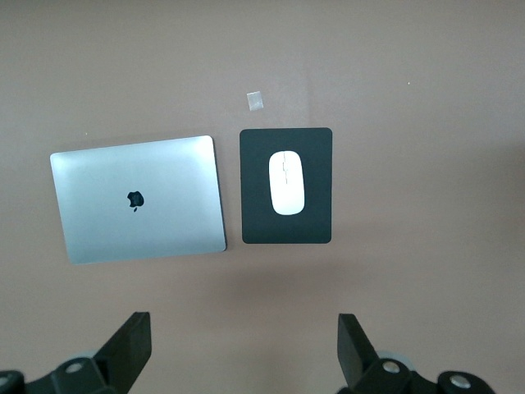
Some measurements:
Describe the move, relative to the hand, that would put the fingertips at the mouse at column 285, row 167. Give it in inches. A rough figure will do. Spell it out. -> right: two inches, up: three inches and forward: sixteen inches
